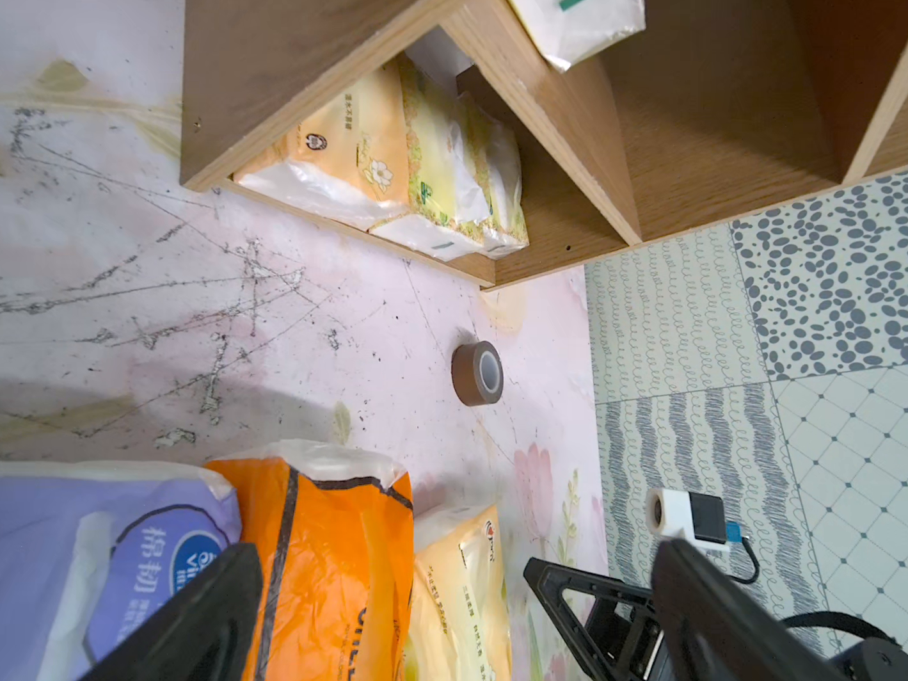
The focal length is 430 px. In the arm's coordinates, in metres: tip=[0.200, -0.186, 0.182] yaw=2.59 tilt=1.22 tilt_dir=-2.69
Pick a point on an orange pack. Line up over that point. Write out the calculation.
Orange pack: at (326, 512)
Spot straight below the gripper: (126, 555)
Error right in the image ≈ 0.041 m
Error up in the image ≈ 0.015 m
Image right, in the arm's axes = (cos(yaw), sin(yaw)) = (cos(2.59), sin(2.59)) = (-0.852, 0.524)
Image up, in the arm's axes = (-sin(yaw), cos(yaw)) = (-0.524, -0.852)
Move = error right * image right + error up * image up = 0.041 * (-0.852, 0.524) + 0.015 * (-0.524, -0.852) = (-0.043, 0.009) m
Goal = tip + move = (0.200, -0.186) + (-0.043, 0.009) = (0.157, -0.177) m
Distance to move = sqrt((-0.043)^2 + 0.009^2) = 0.044 m
Lined up before the move (within 0.02 m)? 0.044 >= 0.02, so no
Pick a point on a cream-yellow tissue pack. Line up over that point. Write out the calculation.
Cream-yellow tissue pack: at (459, 648)
Spot straight below the gripper: (126, 555)
Error right in the image ≈ 0.180 m
Error up in the image ≈ -0.051 m
Image right, in the arm's axes = (cos(yaw), sin(yaw)) = (cos(2.59), sin(2.59)) = (-0.852, 0.524)
Image up, in the arm's axes = (-sin(yaw), cos(yaw)) = (-0.524, -0.852)
Move = error right * image right + error up * image up = 0.180 * (-0.852, 0.524) + (-0.051) * (-0.524, -0.852) = (-0.127, 0.138) m
Goal = tip + move = (0.200, -0.186) + (-0.127, 0.138) = (0.073, -0.048) m
Distance to move = sqrt((-0.127)^2 + 0.138^2) = 0.188 m
Lined up before the move (within 0.02 m)? 0.188 >= 0.02, so no
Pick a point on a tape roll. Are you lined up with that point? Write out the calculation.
Tape roll: at (475, 360)
Spot straight below the gripper: (126, 555)
Error right in the image ≈ 0.229 m
Error up in the image ≈ 0.148 m
Image right, in the arm's axes = (cos(yaw), sin(yaw)) = (cos(2.59), sin(2.59)) = (-0.852, 0.524)
Image up, in the arm's axes = (-sin(yaw), cos(yaw)) = (-0.524, -0.852)
Move = error right * image right + error up * image up = 0.229 * (-0.852, 0.524) + 0.148 * (-0.524, -0.852) = (-0.273, -0.006) m
Goal = tip + move = (0.200, -0.186) + (-0.273, -0.006) = (-0.073, -0.192) m
Distance to move = sqrt((-0.273)^2 + (-0.006)^2) = 0.273 m
Lined up (within 0.02 m)? 0.273 >= 0.02, so no
